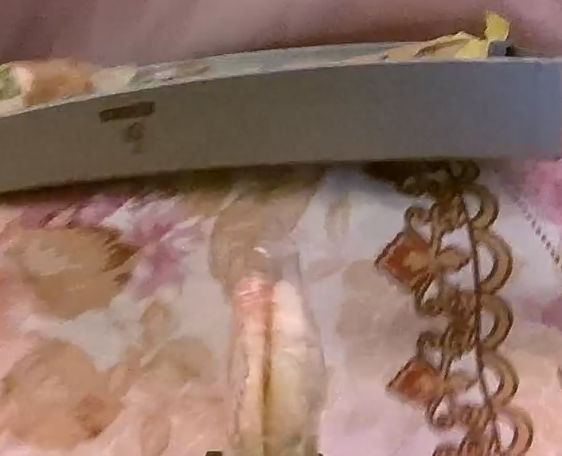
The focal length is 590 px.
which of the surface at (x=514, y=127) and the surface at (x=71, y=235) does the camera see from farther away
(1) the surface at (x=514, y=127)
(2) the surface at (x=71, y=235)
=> 2
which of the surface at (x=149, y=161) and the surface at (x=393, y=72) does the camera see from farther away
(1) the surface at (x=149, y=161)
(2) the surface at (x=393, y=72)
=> 1
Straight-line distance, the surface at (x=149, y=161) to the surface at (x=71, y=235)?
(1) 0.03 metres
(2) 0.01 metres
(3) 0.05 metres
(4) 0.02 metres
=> 3
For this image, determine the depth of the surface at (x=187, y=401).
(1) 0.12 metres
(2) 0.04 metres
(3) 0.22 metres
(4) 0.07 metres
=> 3
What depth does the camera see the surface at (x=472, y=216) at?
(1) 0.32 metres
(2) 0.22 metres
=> 2
